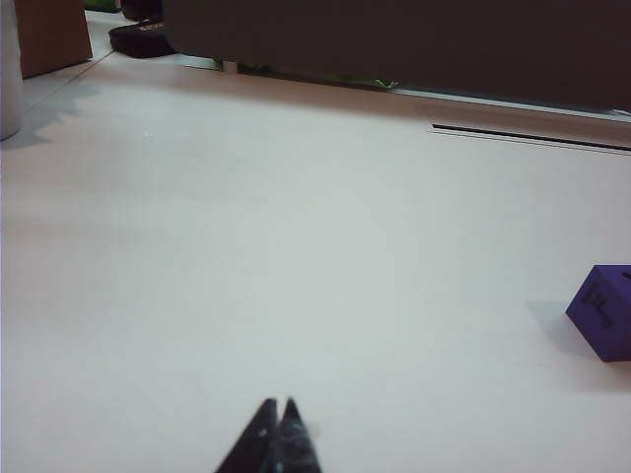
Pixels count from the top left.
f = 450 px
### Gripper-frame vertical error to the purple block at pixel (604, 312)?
Down: 12.6 centimetres.

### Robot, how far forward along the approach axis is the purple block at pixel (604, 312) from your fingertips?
Around 19.6 centimetres.

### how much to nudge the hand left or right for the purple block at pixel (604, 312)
Right: 21.1 centimetres.

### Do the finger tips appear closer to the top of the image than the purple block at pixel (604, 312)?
No.

